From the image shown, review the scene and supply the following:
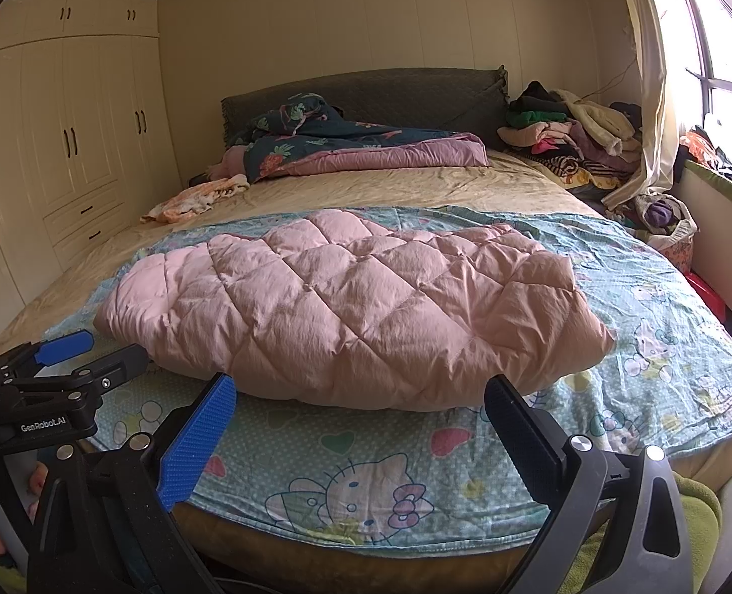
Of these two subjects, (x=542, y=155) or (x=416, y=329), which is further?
(x=542, y=155)

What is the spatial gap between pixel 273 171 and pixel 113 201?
1.55m

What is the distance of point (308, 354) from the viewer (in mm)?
241

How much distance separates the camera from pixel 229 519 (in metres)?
0.20

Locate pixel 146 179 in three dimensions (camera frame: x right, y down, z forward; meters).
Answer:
(-1.933, -1.028, 2.058)

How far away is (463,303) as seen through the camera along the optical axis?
271mm

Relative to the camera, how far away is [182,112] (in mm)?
2112

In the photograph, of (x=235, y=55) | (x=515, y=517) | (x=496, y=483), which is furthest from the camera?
(x=235, y=55)

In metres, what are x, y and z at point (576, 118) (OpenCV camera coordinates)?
(1.279, -1.065, 1.297)

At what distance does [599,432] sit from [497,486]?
116 mm

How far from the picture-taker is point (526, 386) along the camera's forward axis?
0.687 feet

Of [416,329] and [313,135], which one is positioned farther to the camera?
[313,135]

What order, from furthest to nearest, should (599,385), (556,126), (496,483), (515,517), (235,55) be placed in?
(235,55) > (556,126) > (599,385) > (496,483) > (515,517)

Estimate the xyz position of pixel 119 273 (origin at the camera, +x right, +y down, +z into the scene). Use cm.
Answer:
(-67.7, -6.0, 64.6)

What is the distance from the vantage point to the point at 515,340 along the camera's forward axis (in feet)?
0.70

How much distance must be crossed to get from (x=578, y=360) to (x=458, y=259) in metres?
0.17

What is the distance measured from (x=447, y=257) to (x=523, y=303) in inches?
4.45

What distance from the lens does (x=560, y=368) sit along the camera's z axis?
19.8cm

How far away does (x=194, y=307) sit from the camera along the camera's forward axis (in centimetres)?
27.9

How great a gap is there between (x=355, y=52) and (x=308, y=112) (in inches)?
36.41

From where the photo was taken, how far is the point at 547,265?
253 millimetres

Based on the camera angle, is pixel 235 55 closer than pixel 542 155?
No

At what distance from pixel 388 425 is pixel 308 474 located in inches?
3.41
